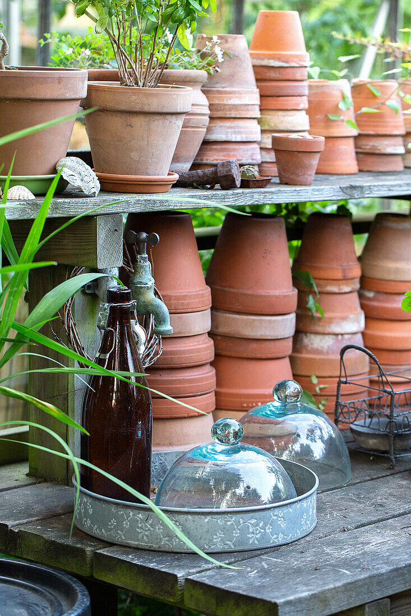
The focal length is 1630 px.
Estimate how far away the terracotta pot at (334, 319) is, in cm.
268.1
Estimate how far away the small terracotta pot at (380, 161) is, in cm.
285.5
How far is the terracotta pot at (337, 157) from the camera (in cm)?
276.4
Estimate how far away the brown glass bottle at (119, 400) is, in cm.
217.1
